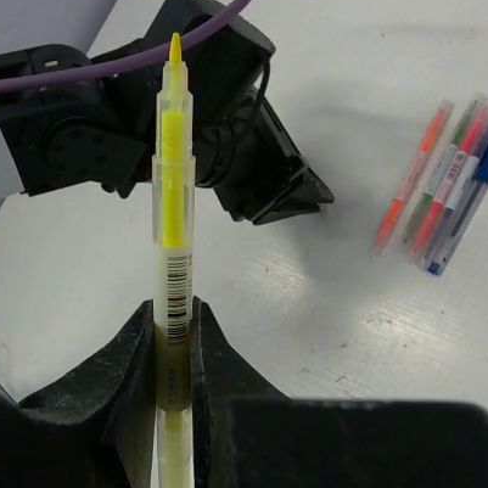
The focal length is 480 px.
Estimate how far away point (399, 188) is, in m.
0.419
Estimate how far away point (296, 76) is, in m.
0.530
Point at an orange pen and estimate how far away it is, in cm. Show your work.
Location: (438, 122)
Edge pixels: (375, 252), (448, 101)
Span in the image = sqrt((448 - 375)**2 + (252 - 101)**2) = 168 px
Actual span ~ 15.1 cm
Distance = focal length * actual span / span in the image = 480 * 15.1 / 168 = 43.1 cm
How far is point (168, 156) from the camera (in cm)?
11.7
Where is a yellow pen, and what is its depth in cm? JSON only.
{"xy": [173, 161], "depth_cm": 11.7}
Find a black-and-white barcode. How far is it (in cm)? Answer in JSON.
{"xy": [178, 264], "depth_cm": 11.8}
